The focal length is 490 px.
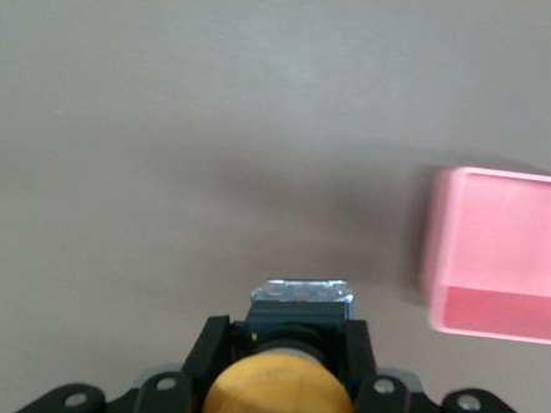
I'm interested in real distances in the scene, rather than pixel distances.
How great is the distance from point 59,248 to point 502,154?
351 mm

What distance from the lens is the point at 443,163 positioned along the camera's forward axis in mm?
361

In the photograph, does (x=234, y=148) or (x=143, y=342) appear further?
(x=143, y=342)

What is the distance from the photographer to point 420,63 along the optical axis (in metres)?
0.348

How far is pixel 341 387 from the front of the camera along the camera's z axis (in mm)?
122

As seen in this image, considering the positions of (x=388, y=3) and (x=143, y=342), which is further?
(x=143, y=342)

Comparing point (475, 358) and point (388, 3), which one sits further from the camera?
point (475, 358)

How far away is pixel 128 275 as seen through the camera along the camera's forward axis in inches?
15.58

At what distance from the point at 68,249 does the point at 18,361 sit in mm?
102

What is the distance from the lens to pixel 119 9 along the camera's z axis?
35.9 centimetres

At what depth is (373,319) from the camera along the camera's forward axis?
15.28 inches

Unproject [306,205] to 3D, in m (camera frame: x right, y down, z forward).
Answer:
(0.024, -0.001, 0.375)

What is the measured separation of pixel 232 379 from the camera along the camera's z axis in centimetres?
12.5

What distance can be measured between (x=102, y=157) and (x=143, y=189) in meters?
0.039

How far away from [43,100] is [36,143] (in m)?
0.033

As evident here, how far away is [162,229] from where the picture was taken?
387mm

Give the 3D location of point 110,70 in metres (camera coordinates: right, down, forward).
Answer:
(-0.122, -0.102, 0.367)

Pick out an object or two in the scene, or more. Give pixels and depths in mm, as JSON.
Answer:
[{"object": "pink box", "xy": [545, 259], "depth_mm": 367}, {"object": "yellow button", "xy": [278, 412], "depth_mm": 121}]
